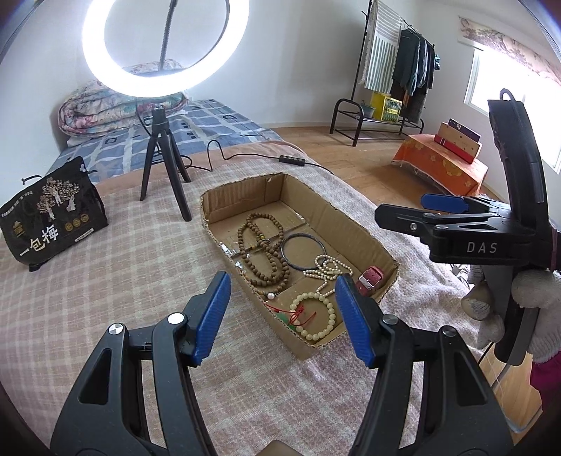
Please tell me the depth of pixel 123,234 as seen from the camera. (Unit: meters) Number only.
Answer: 0.302
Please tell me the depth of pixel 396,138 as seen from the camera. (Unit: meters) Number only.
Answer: 2.322
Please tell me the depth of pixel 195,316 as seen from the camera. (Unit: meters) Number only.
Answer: 0.077
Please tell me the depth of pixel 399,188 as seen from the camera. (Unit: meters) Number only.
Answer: 1.272
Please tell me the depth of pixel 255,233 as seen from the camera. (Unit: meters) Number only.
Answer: 0.328
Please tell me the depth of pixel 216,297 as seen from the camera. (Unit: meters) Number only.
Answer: 0.092
